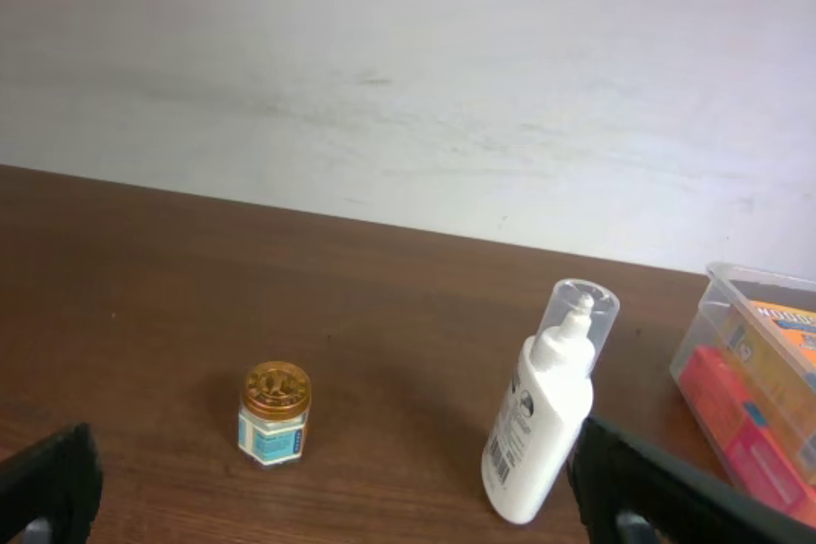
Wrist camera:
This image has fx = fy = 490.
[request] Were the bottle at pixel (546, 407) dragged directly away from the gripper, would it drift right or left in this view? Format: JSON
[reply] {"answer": "right"}
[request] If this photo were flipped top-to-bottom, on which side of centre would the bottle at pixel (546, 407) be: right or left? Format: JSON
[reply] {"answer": "right"}
